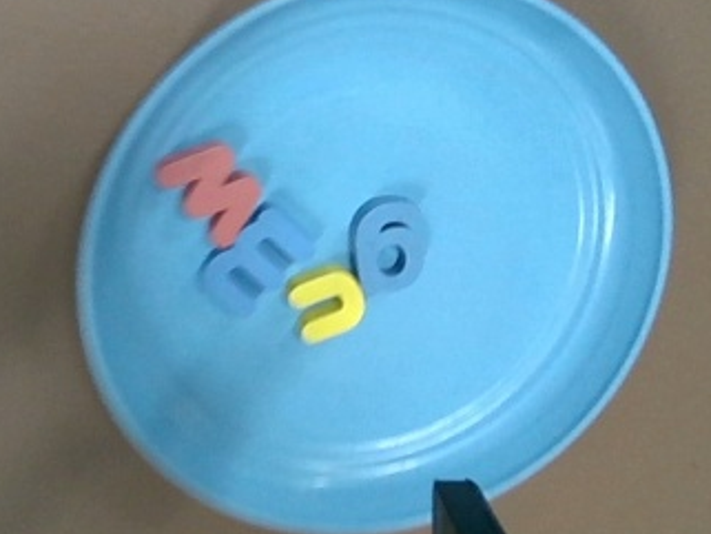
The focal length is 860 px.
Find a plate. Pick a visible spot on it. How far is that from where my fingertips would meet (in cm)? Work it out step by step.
Where the fingertips would meet: pixel (183, 495), depth ≈ 16.4 cm
Plate: pixel (534, 147), depth ≈ 29.0 cm
Ahead = object depth - fingertip depth = 29.0 - 16.4 = 12.6 cm
Right of the fingertips ≈ 11.1 cm
Down from the fingertips ≈ -7.2 cm
Straight-line distance = √(ahead² + right² + down²) = √(12.6² + 11.1² + (-7.2)²) = 18.3 cm
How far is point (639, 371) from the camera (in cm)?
33.2
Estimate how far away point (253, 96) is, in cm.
27.2
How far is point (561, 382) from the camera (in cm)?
31.0
